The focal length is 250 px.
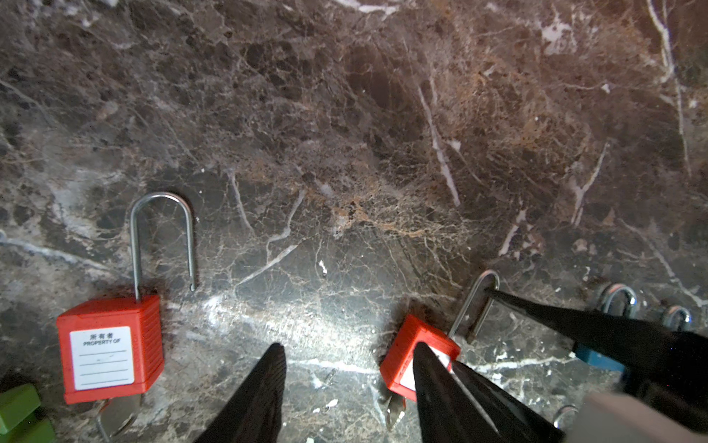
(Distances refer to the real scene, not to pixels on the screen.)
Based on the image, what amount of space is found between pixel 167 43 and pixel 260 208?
100 millimetres

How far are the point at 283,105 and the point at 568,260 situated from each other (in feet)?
0.841

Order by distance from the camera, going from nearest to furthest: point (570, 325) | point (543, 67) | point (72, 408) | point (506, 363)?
point (570, 325)
point (72, 408)
point (543, 67)
point (506, 363)

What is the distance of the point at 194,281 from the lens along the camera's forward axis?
152 mm

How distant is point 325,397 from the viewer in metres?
0.180

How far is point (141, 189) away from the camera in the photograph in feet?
0.477

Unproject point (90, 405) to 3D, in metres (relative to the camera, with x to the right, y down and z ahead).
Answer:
(-0.156, 0.110, 0.151)

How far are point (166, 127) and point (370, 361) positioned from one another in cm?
19.7

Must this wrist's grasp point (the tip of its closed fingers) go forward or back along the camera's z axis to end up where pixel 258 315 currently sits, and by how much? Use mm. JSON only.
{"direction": "forward", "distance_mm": 71}

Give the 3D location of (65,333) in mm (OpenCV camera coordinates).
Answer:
(-144, 58, 127)

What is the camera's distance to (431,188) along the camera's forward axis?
181mm

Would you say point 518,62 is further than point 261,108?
Yes

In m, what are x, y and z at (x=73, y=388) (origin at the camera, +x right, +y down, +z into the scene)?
(-0.143, 0.086, 0.130)

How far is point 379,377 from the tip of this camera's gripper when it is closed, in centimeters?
11.6

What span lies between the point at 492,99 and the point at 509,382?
21.7 cm

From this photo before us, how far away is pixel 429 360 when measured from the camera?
0.263 feet

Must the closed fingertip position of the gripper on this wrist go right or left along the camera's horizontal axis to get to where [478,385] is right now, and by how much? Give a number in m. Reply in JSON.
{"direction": "right", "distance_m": 0.083}

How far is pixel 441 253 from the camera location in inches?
7.38

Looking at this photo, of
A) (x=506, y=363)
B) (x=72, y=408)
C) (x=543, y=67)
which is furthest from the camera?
(x=506, y=363)

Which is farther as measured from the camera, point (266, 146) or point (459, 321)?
point (459, 321)

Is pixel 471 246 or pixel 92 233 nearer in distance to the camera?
pixel 92 233

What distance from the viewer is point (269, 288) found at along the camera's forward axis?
0.542ft

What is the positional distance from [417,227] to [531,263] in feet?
0.350

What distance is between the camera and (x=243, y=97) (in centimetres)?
15.1

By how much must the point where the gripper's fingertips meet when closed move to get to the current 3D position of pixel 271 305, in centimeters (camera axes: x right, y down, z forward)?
(-5.0, 0.6, 7.2)

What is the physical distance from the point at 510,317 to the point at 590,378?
11.2 centimetres

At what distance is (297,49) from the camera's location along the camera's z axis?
0.154 meters
